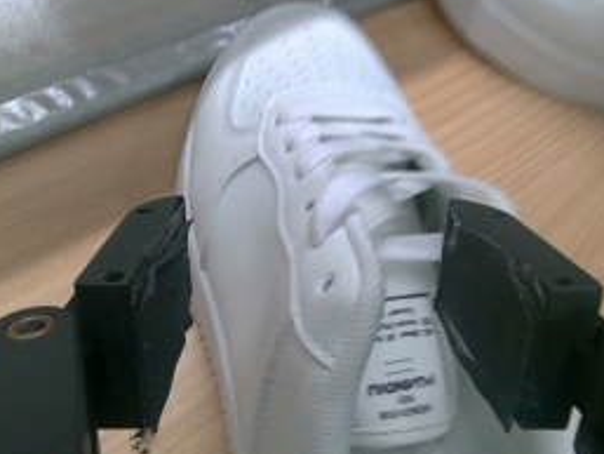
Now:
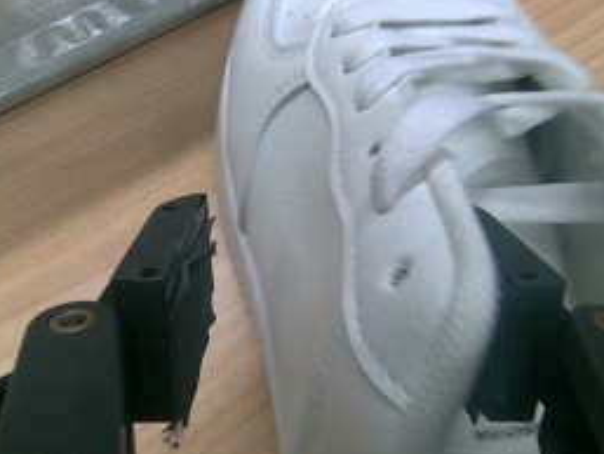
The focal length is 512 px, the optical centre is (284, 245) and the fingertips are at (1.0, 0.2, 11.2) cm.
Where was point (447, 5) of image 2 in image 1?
[358, 107]
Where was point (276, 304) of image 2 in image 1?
[231, 322]
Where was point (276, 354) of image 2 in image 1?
[231, 361]
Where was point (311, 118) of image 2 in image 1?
[261, 183]
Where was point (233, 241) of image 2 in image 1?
[195, 276]
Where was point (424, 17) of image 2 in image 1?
[342, 114]
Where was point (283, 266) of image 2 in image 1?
[238, 292]
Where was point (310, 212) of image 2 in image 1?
[261, 252]
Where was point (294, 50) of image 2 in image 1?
[247, 131]
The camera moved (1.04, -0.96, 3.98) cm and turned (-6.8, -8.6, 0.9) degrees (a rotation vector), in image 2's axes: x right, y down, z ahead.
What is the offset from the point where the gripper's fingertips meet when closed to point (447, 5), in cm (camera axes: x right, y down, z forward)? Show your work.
In image 1: (358, 107)
Lens distortion: small
Without the rotation = (358, 107) rotated by (6.8, 8.6, -0.9) degrees = (441, 31)
Disparity in y = 31 - 5 = 26 px
Pixels from centre = 31 - 245 = -214 px
Depth = (focal length * move down - pixels from centre * move ahead) / disparity = (512 * (-0.96) - (-214) * 3.98) / 26 = (-491.52 - (-851.72)) / 26 = 360.2 / 26 = 13.9 cm
Right of the camera = (x - centre x) * depth / focal length = (447 - 284) * 13.9 / 512 = 4.4 cm
Down from the camera = (y - centre y) * depth / focal length = (5 - 245) * 13.9 / 512 = -6.5 cm
From the fingertips = (right, down, depth) - fingertips = (4.4, -6.5, 13.9) - (1.0, 0.2, 11.2) = (3.4, -6.7, 2.7) cm
Between the fingers? no
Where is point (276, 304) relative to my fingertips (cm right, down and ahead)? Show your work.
In image 1: (231, 322)
Lens distortion: small
Without the rotation = (231, 322) rotated by (6.8, 8.6, -0.9) degrees = (309, 261)
Disparity in y = 261 - 304 = -43 px
Pixels from centre = 261 - 245 = 16 px
Depth = (focal length * move down - pixels from centre * move ahead) / disparity = (512 * (-0.96) - 16 * 3.98) / (-43) = (-491.52 - 63.68) / (-43) = -555.2 / (-43) = 12.9 cm
Right of the camera = (x - centre x) * depth / focal length = (276 - 284) * 12.9 / 512 = -0.2 cm
Down from the camera = (y - centre y) * depth / focal length = (304 - 245) * 12.9 / 512 = 1.5 cm
From the fingertips = (right, down, depth) - fingertips = (-0.2, 1.5, 12.9) - (1.0, 0.2, 11.2) = (-1.2, 1.3, 1.7) cm
Between the fingers? maybe
